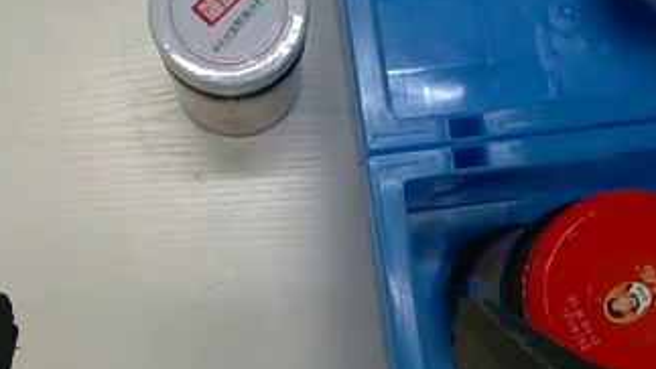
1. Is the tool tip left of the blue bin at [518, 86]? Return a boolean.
true
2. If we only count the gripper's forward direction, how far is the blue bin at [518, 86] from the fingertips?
Approx. 22.0 centimeters.
